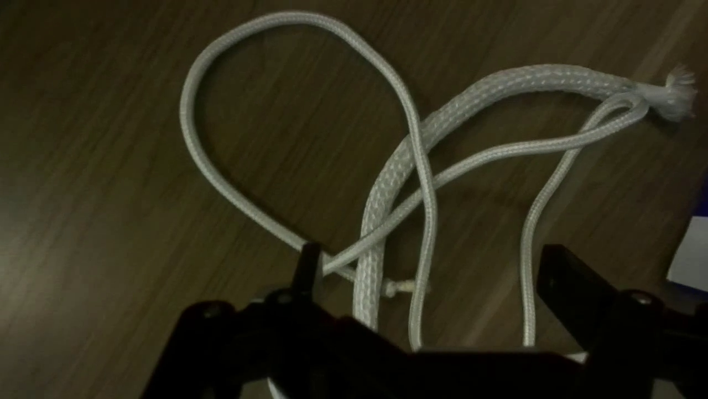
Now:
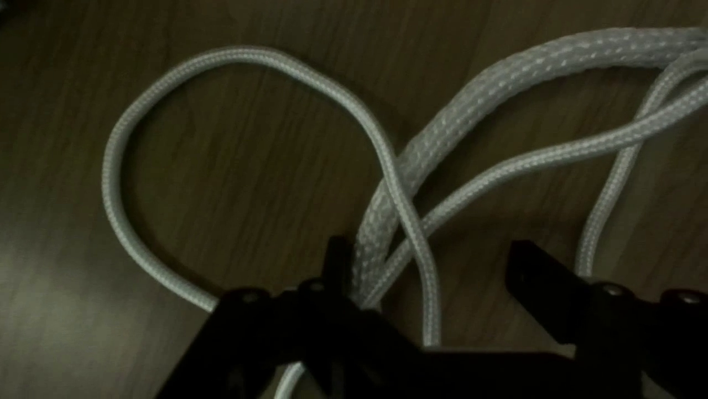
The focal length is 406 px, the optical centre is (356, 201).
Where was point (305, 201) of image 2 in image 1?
[340, 144]
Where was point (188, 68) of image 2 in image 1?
[272, 20]
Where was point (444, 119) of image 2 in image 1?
[457, 103]
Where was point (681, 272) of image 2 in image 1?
[587, 244]
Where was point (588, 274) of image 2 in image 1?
[530, 234]
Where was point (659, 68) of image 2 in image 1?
[600, 100]
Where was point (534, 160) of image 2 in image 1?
[511, 146]
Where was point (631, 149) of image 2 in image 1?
[574, 151]
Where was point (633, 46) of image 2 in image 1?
[588, 81]
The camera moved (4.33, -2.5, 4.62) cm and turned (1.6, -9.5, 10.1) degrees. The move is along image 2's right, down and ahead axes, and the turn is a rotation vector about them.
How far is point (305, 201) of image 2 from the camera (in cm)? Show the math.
Same point in image 1: (340, 144)
Lens distortion: small
With the camera's turn undone = (340, 144) rotated by (-1.6, 9.5, -10.1) degrees = (398, 153)
Disparity in x = 398 − 305 = 93 px
Pixels from centre = 398 − 356 = 42 px
Depth = (focal length × move right − pixels from centre × move ahead) ÷ disparity = (406 × 4.33 − 42 × 4.62) ÷ 93 = (1757.98 − 194.04) ÷ 93 = 1563.94 ÷ 93 = 16.8 cm
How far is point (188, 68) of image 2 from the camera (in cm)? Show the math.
Same point in image 1: (272, 20)
Lens distortion: small
With the camera's turn undone = (272, 20) rotated by (-1.6, 9.5, -10.1) degrees = (313, 49)
Disparity in x = 313 − 188 = 125 px
Pixels from centre = 313 − 356 = -43 px
Depth = (focal length × move right − pixels from centre × move ahead) ÷ disparity = (406 × 4.33 − (-43) × 4.62) ÷ 125 = (1757.98 − (-198.66)) ÷ 125 = 1956.64 ÷ 125 = 15.7 cm
